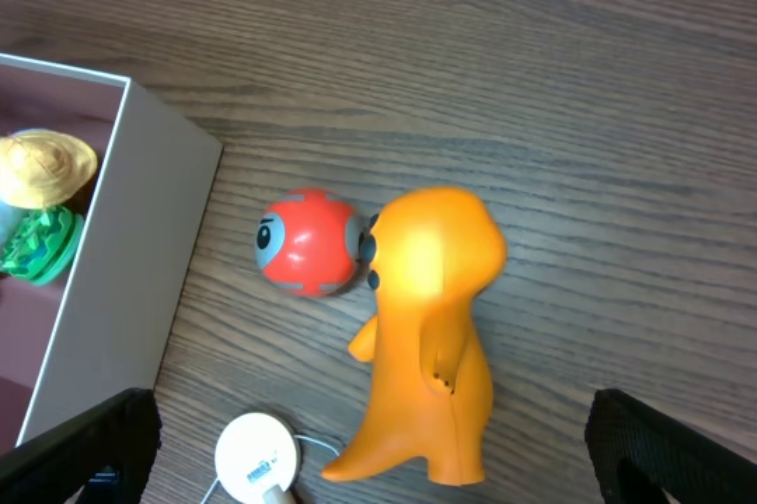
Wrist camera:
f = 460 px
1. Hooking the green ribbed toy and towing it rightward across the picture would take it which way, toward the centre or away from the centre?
toward the centre
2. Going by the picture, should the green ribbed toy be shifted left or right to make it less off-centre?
right
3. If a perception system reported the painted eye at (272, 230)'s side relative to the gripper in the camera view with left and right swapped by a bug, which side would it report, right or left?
right
